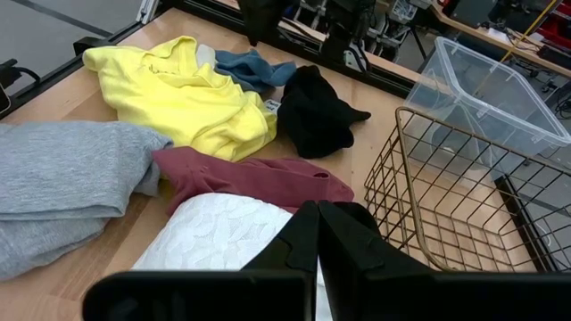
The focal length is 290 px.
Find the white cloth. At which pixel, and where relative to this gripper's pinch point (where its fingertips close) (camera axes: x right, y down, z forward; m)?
(223,233), offset (-0.061, 0.037, 0.114)

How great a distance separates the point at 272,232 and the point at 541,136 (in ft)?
1.304

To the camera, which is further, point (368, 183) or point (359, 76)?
point (359, 76)

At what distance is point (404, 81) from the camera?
682 mm

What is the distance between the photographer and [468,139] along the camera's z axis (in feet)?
1.279

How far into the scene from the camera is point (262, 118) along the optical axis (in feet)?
1.270

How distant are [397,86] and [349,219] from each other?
64.0 centimetres

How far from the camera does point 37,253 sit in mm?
221

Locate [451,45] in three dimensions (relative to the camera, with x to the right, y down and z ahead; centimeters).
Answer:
(31.8, -22.6, 55.4)

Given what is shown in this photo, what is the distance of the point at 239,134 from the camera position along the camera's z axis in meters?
0.352

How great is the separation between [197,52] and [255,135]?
0.164 meters

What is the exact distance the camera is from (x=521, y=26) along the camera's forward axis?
7.300 feet

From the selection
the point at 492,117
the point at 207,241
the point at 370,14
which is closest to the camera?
the point at 207,241

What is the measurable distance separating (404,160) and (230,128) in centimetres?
19.9

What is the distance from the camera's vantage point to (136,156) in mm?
273

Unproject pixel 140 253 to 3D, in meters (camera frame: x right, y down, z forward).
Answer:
(-0.136, 0.085, 0.264)

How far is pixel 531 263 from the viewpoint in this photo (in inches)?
16.66

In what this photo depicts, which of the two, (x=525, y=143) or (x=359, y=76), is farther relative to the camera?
(x=359, y=76)
